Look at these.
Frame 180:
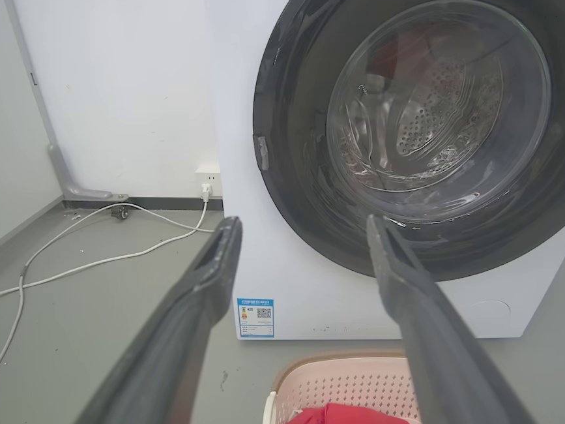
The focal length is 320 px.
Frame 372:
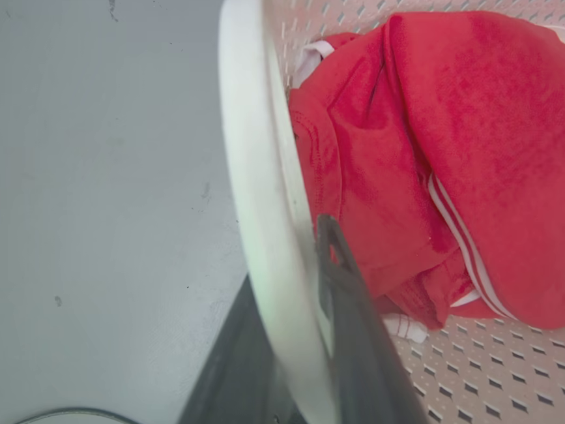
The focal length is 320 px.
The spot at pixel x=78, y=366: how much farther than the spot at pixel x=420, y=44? 10.5 inches farther.
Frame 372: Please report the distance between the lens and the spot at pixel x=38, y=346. Estimated at 17.5 inches.
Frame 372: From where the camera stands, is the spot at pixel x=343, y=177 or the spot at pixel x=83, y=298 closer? The nearer one is the spot at pixel x=343, y=177.
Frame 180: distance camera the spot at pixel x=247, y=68 Approximately 15.7 inches.
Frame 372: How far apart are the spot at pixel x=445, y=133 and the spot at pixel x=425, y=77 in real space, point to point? Around 1.3 inches, point to point.
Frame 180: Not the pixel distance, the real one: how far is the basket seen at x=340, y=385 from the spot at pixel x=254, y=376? That's roughly 7.7 inches.
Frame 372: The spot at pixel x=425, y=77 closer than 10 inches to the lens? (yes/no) Yes.
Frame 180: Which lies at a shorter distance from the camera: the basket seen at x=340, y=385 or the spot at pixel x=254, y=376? Pretty sure it's the basket seen at x=340, y=385.
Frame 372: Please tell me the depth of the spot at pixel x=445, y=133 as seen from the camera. It's roughly 6.4 inches from the lens.
